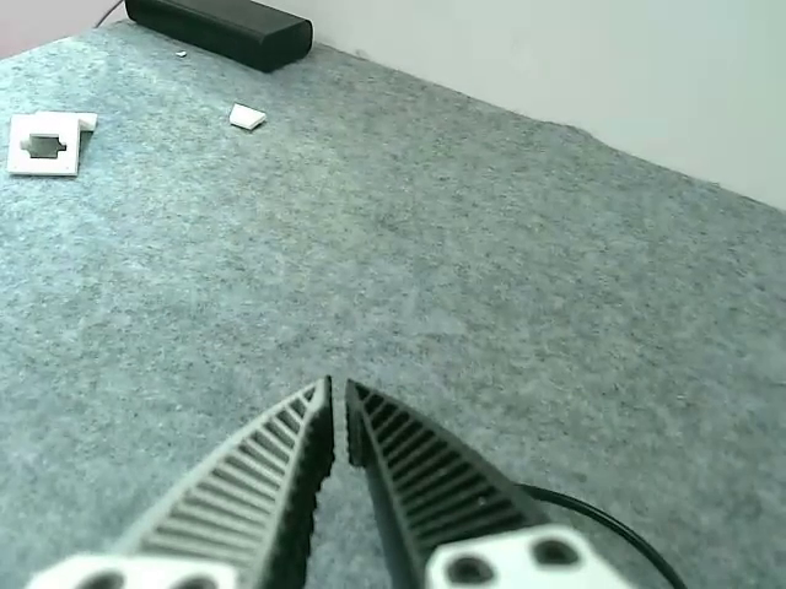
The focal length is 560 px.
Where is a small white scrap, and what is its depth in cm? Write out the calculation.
Pixel: (243, 117)
Opposite edges: (231, 113), (260, 122)
Apparent size = √((260 - 231)² + (122 - 113)²) = 30 px
Actual size ≈ 1.8 cm
Depth = focal length · actual size / apparent size = 560 · 1.8 / 30 = 33.6 cm
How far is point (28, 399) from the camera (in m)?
0.20
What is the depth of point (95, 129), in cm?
30.3
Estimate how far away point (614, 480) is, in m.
0.21
